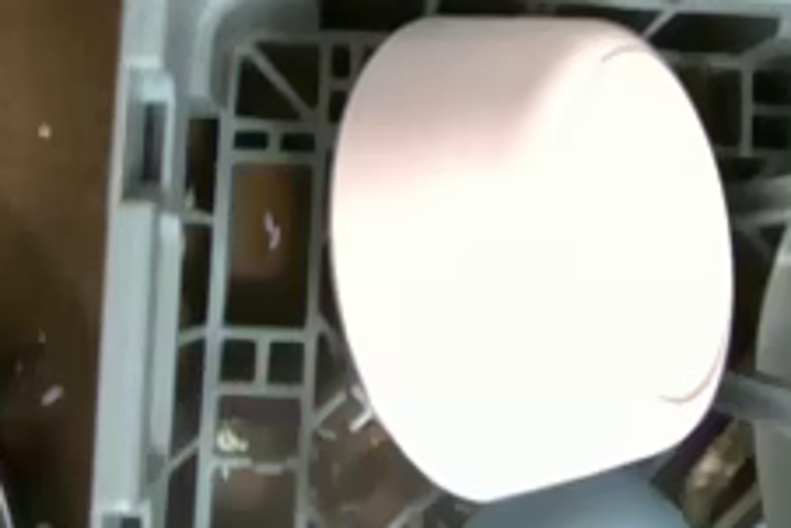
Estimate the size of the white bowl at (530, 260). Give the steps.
Real size ≈ 10.4 cm
Edges: (511, 18), (550, 485)
Apparent size = √((550 − 511)² + (485 − 18)²) = 469 px
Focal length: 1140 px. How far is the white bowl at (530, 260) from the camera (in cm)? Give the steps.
Depth = focal length × real size ÷ apparent size = 1140 × 10.4 ÷ 469 = 25.3 cm
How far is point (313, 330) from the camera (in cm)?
32.8
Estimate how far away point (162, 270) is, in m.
0.264
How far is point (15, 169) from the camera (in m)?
0.341
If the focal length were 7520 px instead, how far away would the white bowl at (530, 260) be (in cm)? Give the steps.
Depth = focal length × real size ÷ apparent size = 7520 × 10.4 ÷ 469 = 166.8 cm
